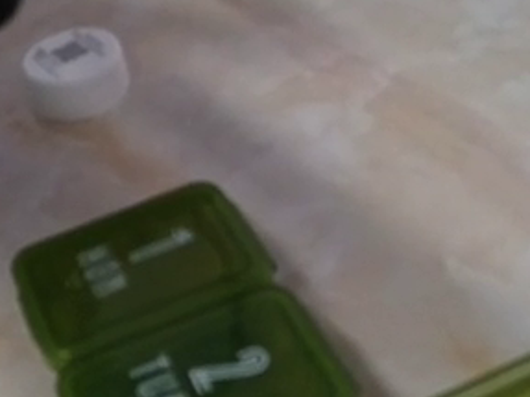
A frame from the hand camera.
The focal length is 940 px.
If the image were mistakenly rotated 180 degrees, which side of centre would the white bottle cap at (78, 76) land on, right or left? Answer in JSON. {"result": "right"}
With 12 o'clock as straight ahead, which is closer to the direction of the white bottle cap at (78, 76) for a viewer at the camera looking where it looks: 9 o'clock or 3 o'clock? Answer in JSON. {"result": "9 o'clock"}
